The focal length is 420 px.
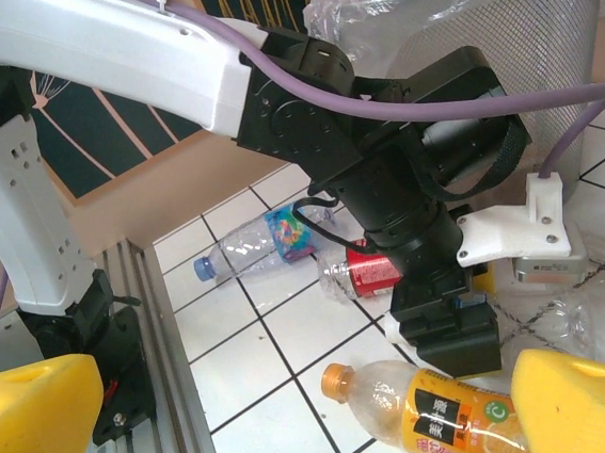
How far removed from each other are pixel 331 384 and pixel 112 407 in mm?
266

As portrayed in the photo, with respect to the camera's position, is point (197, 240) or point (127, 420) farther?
point (197, 240)

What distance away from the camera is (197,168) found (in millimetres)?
791

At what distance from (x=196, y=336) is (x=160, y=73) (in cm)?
36.9

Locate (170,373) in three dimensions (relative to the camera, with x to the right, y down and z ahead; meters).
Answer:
(-0.155, 0.173, 0.493)

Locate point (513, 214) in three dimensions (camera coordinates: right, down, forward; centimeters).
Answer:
(14.7, -0.8, 29.4)

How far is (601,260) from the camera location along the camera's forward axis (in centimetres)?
40.4

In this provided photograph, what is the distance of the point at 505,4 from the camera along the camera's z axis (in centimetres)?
30.6

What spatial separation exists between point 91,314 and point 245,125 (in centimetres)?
32.1

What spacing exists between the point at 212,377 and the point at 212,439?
7.1 centimetres

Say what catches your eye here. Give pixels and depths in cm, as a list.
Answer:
- orange bottle (457, 423): 28.8 cm

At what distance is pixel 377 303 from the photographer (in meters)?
0.462

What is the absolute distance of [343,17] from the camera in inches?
13.70

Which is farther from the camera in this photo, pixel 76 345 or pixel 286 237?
pixel 286 237

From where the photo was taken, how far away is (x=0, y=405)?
0.222ft

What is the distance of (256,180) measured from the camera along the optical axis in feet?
2.586

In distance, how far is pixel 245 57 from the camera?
22.6cm

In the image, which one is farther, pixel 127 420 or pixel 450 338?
pixel 127 420
